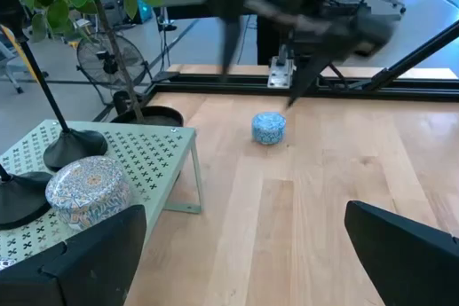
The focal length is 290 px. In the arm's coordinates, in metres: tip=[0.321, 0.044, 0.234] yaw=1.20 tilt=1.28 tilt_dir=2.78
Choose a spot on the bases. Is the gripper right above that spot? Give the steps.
Bases: at (15, 197)
Spot straight below the gripper: below the picture
Error right in the picture ≈ -0.194 m
Error up in the picture ≈ 0.107 m
Picture right, in the arm's axes = (cos(yaw), sin(yaw)) = (cos(1.20), sin(1.20)) = (0.362, 0.932)
Picture up, in the arm's axes = (-sin(yaw), cos(yaw)) = (-0.932, 0.362)
Move = error right × picture right + error up × picture up = -0.194 × (0.362, 0.932) + 0.107 × (-0.932, 0.362) = (-0.170, -0.142) m
Target = tip + move = (0.321, 0.044) + (-0.170, -0.142) = (0.151, -0.098) m
Distance to move = √((-0.170)² + (-0.142)²) = 0.222 m
Lined up (within 0.02 m)? 0.222 ≥ 0.02, so no
